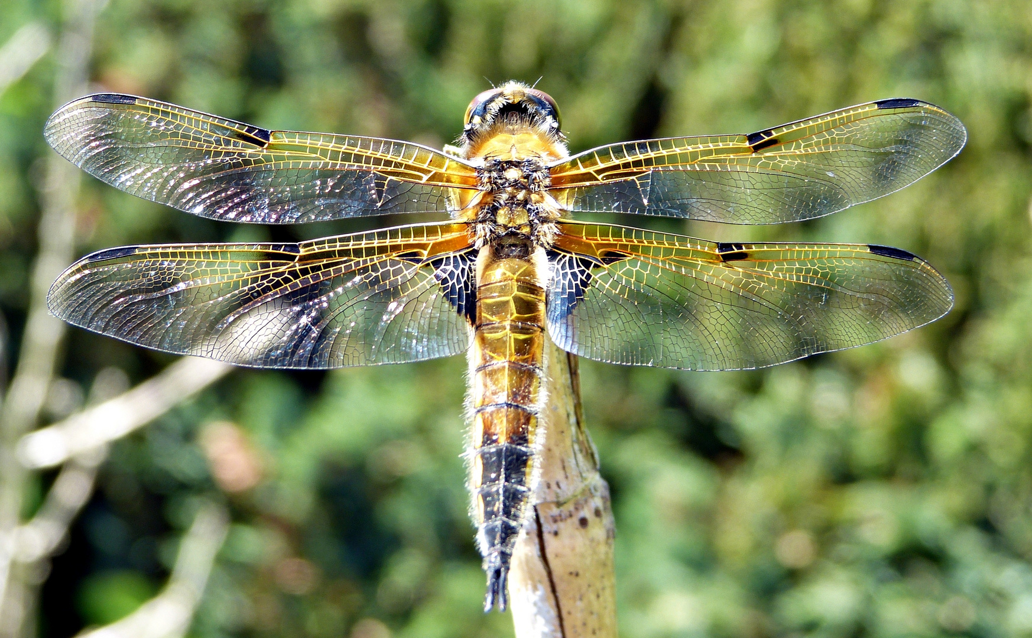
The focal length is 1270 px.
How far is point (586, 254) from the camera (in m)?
0.10
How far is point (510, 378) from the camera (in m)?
0.09
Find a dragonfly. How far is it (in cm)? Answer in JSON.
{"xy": [503, 254], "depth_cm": 9.7}
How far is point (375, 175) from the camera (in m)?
0.10
